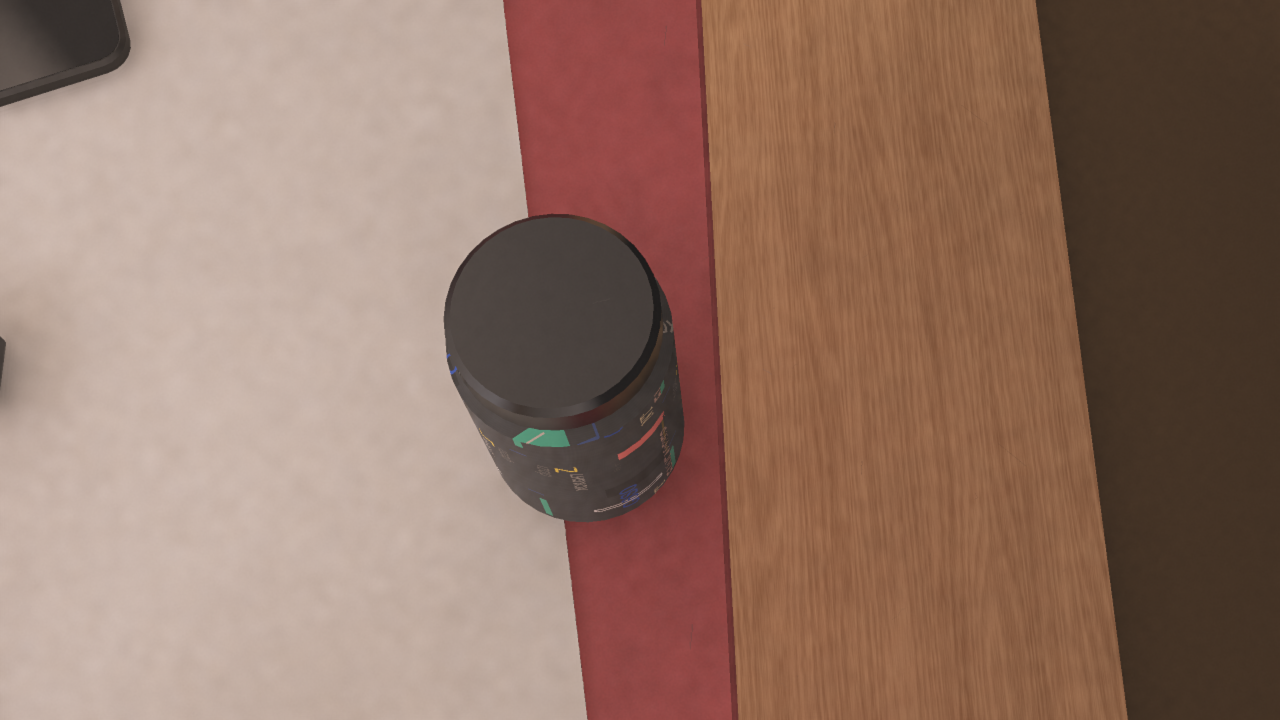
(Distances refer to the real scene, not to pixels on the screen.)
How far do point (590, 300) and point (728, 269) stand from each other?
867 mm

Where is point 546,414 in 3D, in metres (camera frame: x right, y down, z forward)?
(-0.024, 0.014, 0.435)

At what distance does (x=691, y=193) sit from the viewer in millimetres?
575

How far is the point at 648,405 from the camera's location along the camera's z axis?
1.493 ft

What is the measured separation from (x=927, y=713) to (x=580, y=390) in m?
0.82

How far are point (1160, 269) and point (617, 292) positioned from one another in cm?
67.0

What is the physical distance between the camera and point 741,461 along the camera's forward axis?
1.25 metres

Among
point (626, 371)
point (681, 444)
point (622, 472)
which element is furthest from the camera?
point (681, 444)

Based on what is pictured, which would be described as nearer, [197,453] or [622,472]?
[622,472]

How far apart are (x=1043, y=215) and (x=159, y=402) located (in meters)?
0.89

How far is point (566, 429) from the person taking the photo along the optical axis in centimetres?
44.9

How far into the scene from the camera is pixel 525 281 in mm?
447

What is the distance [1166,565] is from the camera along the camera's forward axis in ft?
3.44

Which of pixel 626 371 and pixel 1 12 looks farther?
pixel 1 12

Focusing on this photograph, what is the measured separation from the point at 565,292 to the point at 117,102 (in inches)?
9.40

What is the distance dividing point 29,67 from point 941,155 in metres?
0.86

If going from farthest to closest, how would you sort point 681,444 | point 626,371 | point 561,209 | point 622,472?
1. point 561,209
2. point 681,444
3. point 622,472
4. point 626,371

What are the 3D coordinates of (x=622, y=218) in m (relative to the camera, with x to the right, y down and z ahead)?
(-0.006, -0.048, 0.573)

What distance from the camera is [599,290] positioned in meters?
0.44

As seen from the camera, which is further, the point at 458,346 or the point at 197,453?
the point at 197,453

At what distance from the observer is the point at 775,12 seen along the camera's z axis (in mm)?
1379

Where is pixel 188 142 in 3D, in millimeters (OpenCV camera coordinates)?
(-159, -77, 591)

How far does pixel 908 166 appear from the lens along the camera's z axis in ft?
4.35
